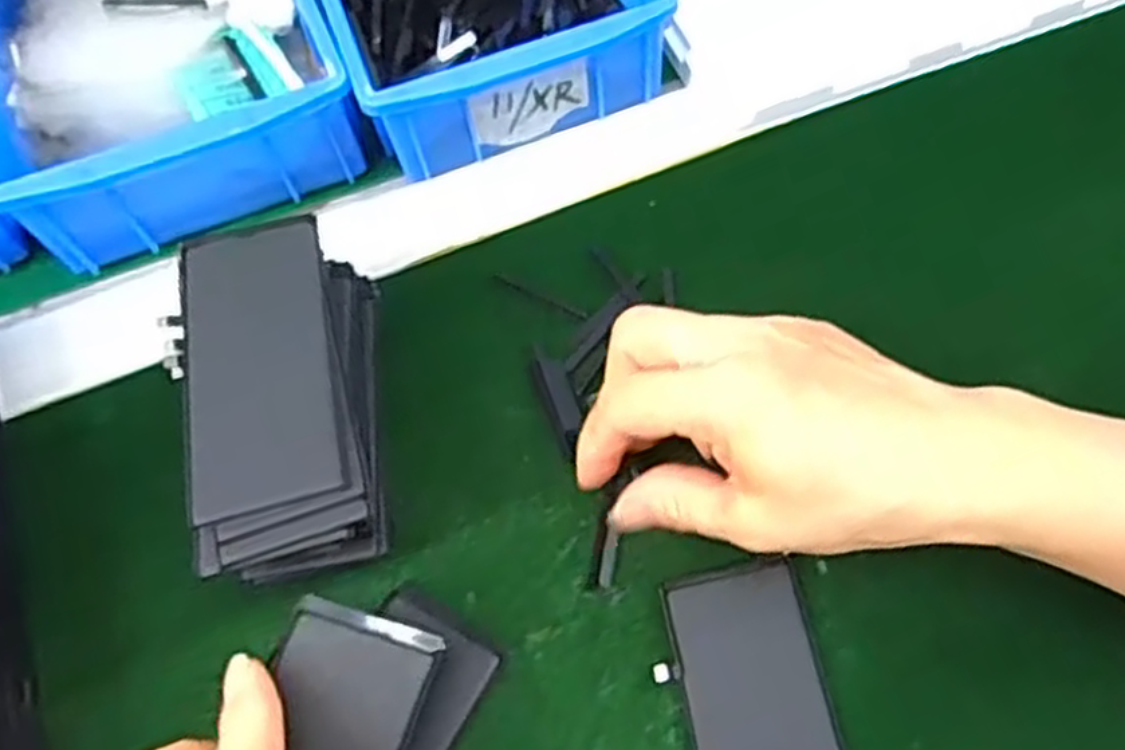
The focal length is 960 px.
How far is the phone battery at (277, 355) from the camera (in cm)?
30.4
